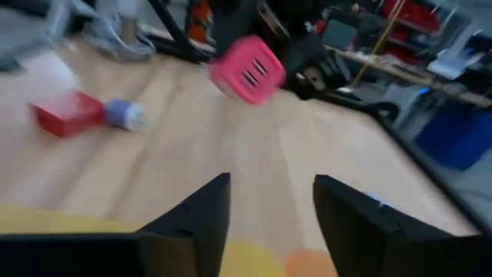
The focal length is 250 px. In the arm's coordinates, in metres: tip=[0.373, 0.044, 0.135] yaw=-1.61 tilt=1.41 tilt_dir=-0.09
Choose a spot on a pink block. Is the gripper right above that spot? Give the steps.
Pink block: pixel (247, 69)
Where the gripper would land: below the picture
Error right in the picture ≈ -0.020 m
Error up in the picture ≈ 0.064 m
Picture right, in the arm's axes = (cos(yaw), sin(yaw)) = (cos(-1.61), sin(-1.61)) = (-0.039, -0.999)
Picture up, in the arm's axes = (-sin(yaw), cos(yaw)) = (0.999, -0.039)
Move = error right · picture right + error up · picture up = -0.020 · (-0.039, -0.999) + 0.064 · (0.999, -0.039) = (0.065, 0.017) m
New position = tip + move = (0.373, 0.044) + (0.065, 0.017) = (0.438, 0.061) m
Distance to move = √(0.065² + 0.017²) = 0.067 m
Lined up (within 0.02 m)? 0.067 ≥ 0.02, so no
